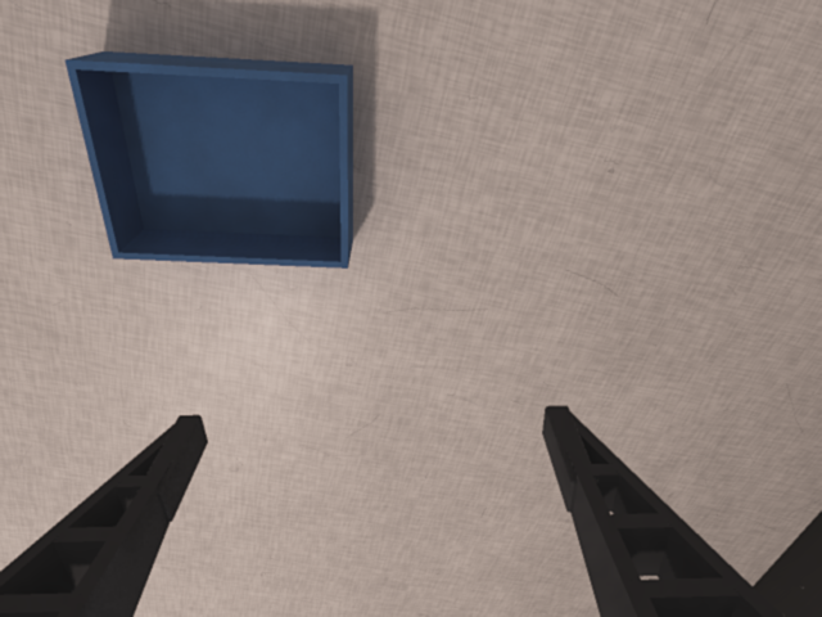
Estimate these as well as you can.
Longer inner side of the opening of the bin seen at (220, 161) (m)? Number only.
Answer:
0.124
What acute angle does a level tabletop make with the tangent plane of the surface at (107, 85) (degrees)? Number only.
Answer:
89
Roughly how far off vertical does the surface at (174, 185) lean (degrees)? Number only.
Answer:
90
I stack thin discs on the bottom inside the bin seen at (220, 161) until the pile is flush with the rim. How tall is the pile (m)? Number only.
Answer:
0.035
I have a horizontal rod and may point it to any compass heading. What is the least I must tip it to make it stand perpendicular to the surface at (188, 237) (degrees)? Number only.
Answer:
1
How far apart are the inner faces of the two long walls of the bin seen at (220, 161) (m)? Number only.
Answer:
0.095
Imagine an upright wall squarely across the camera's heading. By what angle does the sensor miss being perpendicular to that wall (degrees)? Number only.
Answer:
30
